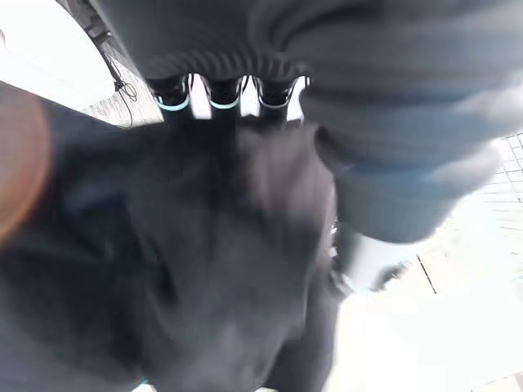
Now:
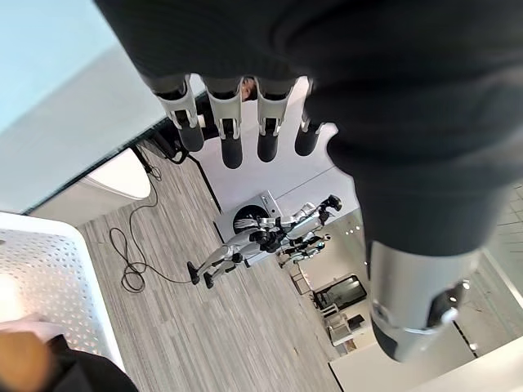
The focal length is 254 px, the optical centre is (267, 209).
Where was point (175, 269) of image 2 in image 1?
hidden
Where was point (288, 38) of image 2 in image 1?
on the gripper
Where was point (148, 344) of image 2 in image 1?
hidden
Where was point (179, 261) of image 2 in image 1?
hidden
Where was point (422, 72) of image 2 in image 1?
on the gripper
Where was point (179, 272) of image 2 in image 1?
hidden
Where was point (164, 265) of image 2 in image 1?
hidden
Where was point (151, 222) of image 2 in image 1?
hidden
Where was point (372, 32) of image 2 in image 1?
on the gripper
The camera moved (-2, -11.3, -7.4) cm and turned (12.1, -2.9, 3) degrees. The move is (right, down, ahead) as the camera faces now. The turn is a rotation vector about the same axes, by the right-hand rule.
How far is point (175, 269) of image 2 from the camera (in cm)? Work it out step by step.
Match in image 1: hidden, so can't triangulate
Depth by eye ~ 167.2 cm
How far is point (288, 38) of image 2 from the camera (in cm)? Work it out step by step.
Match in image 1: it moves with the camera, so can't triangulate
Depth by eye ~ 5.7 cm
